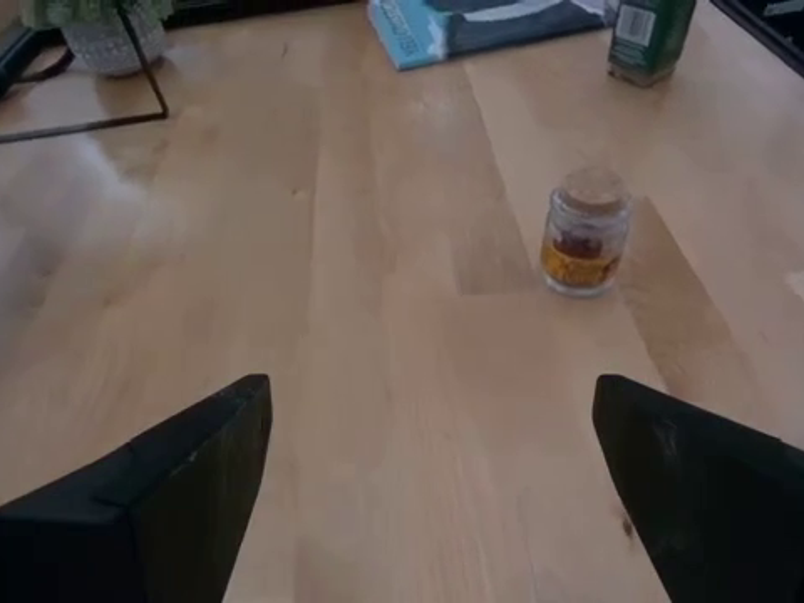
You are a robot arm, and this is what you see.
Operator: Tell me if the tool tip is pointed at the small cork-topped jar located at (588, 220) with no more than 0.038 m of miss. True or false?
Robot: False
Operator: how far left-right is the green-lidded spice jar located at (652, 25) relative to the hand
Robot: The off-center distance of the green-lidded spice jar located at (652, 25) from the gripper centerline is 18.5 cm right.
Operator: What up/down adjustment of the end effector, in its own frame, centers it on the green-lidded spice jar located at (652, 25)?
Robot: For the arm to point straight at the green-lidded spice jar located at (652, 25), its up/down shift in the gripper's own frame is 11.5 cm up.
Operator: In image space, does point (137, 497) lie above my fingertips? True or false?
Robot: False.
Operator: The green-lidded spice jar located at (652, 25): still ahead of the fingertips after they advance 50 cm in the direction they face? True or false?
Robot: False
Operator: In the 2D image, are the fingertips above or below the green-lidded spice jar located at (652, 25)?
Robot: The fingertips appear below the green-lidded spice jar located at (652, 25) in the 2D image.
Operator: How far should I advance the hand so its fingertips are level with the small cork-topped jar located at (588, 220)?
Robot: Along where the gripper points, the separation between its tips and the small cork-topped jar located at (588, 220) is 15.9 cm.
